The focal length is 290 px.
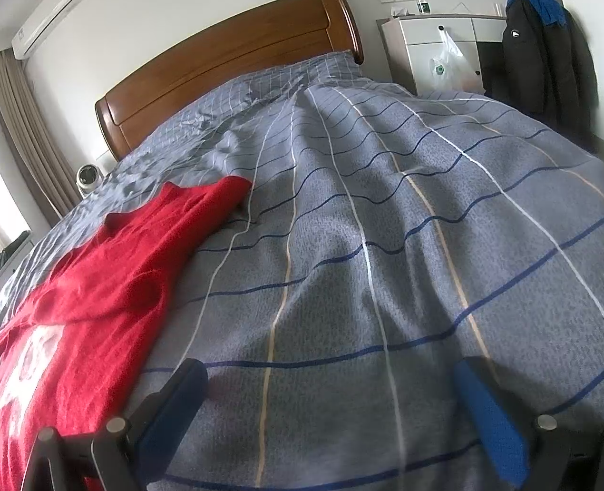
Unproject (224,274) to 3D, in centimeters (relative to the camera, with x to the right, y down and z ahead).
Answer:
(-4.8, 1.7, 17.7)

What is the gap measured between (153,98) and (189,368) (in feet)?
6.525

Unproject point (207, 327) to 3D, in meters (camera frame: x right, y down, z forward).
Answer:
(-0.050, 0.041, 0.142)

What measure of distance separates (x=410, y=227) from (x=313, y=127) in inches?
9.64

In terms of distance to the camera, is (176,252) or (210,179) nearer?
(176,252)

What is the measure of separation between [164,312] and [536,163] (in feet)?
0.797

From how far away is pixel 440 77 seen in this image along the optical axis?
1.165 m

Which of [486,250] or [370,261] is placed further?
[370,261]

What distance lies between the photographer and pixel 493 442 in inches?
2.15

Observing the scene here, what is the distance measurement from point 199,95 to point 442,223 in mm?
1797

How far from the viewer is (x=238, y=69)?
4.806 ft

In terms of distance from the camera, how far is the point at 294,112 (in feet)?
1.516

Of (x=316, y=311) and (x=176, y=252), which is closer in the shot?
(x=316, y=311)

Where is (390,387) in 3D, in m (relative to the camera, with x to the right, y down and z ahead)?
(0.030, 0.049, 0.090)

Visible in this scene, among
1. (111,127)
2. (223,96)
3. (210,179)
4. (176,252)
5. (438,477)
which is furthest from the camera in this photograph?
(111,127)

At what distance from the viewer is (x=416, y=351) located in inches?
3.86

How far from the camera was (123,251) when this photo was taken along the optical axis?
27.1 centimetres

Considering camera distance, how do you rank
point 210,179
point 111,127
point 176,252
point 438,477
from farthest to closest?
point 111,127
point 210,179
point 176,252
point 438,477

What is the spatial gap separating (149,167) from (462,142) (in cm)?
90.5

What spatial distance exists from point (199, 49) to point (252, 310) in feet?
6.160

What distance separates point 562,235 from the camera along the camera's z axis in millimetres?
92

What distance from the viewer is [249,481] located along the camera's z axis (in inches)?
2.94

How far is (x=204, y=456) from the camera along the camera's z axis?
0.272 ft
